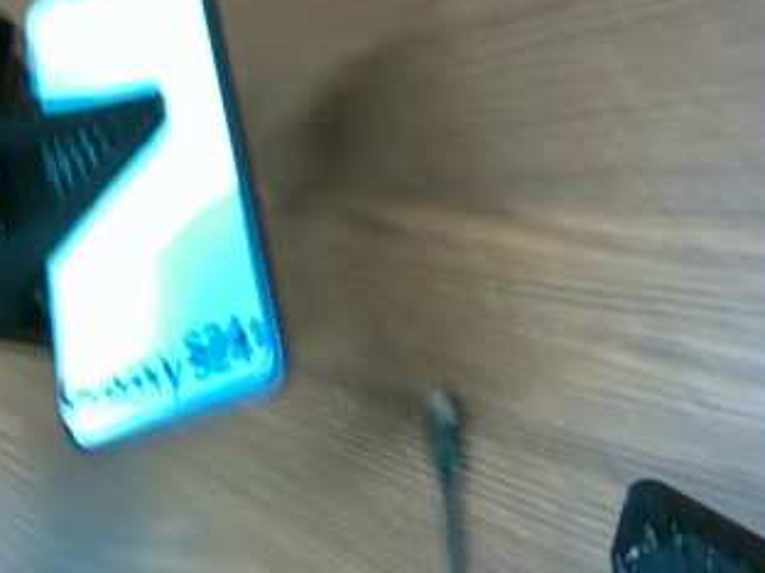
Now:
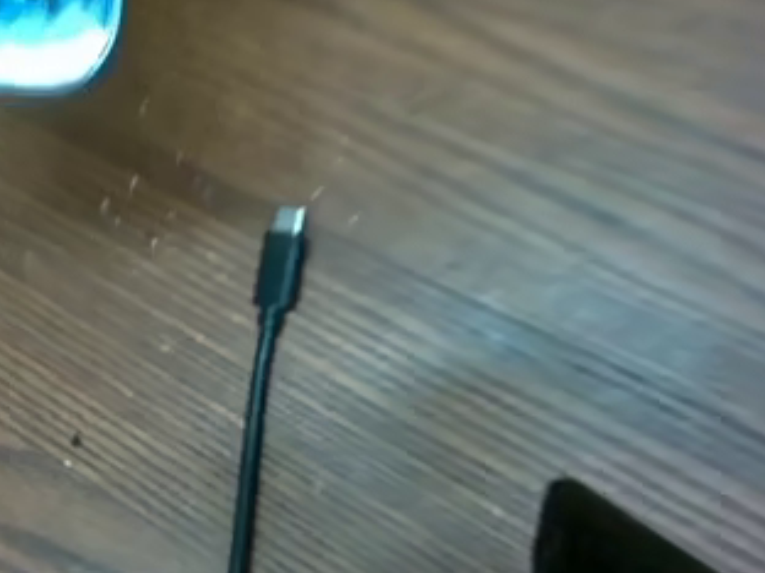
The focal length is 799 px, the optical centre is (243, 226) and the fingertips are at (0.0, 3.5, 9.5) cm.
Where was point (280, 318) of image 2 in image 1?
[449, 473]
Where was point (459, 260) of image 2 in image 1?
[568, 408]
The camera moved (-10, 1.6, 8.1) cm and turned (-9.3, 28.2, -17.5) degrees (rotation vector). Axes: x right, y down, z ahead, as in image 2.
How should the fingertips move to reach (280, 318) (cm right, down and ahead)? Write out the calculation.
In image 1: (449, 473)
Lens distortion: small
With the camera's turn undone = (449, 473) rotated by (9.3, -28.2, 17.5) degrees = (-11, 328)
Shift in x = -11 - 280 = -291 px
Pixels from centre = -11 - 243 = -254 px
Depth = (focal length · move right - pixels from centre · move ahead) / shift = (799 · (-10) - (-254) · 8.1) / (-291) = (-7990 - (-2057.4)) / (-291) = -5932.6 / (-291) = 20.4 cm
Right of the camera = (x - centre x) · depth / focal length = (280 - 243) · 20.4 / 799 = 0.9 cm
Down from the camera = (y - centre y) · depth / focal length = (318 - 226) · 20.4 / 799 = 2.3 cm
Offset = (right, down, depth) - fingertips = (0.9, 2.3, 20.4) - (0.0, 3.5, 9.5) = (0.9, -1.2, 10.9) cm
Between the fingers? no
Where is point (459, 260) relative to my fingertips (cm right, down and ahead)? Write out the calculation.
In image 1: (568, 408)
Lens distortion: small
With the camera's turn undone = (568, 408) rotated by (9.3, -28.2, 17.5) degrees = (116, 292)
Shift in x = 116 - 459 = -343 px
Pixels from centre = 116 - 243 = -127 px
Depth = (focal length · move right - pixels from centre · move ahead) / shift = (799 · (-10) - (-127) · 8.1) / (-343) = (-7990 - (-1028.7)) / (-343) = -6961.3 / (-343) = 20.3 cm
Right of the camera = (x - centre x) · depth / focal length = (459 - 243) · 20.3 / 799 = 5.5 cm
Down from the camera = (y - centre y) · depth / focal length = (260 - 226) · 20.3 / 799 = 0.9 cm
Offset = (right, down, depth) - fingertips = (5.5, 0.9, 20.3) - (0.0, 3.5, 9.5) = (5.5, -2.6, 10.8) cm
Between the fingers? no
